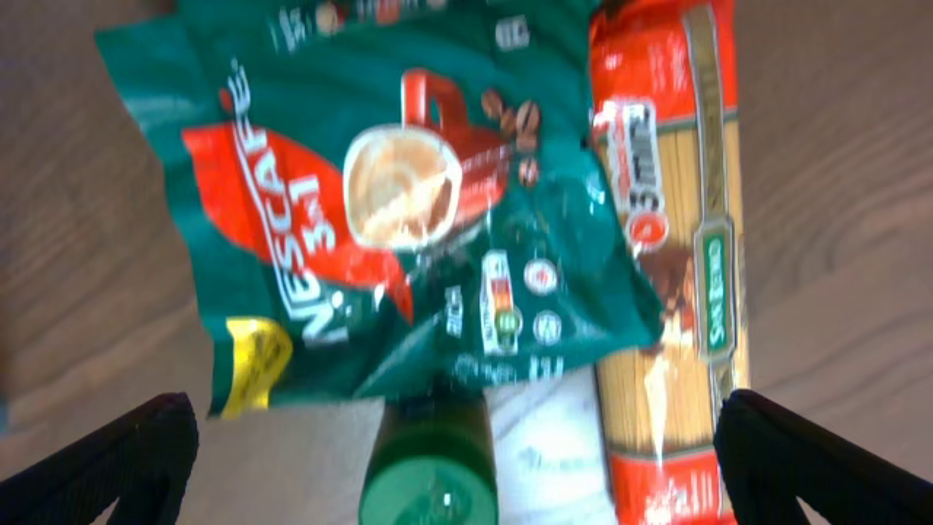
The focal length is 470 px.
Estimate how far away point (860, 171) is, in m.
0.26
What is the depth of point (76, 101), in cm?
25.5
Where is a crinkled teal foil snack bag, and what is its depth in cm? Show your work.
Position in the image: (389, 199)
Opposite edges: (185, 237), (580, 142)
Apparent size = √((580 - 185)² + (237 - 142)²) = 406 px
True size ≈ 17.8 cm
Distance from the camera = focal length · true size / apparent size = 470 · 17.8 / 406 = 20.6 cm
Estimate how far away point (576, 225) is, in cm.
20.8
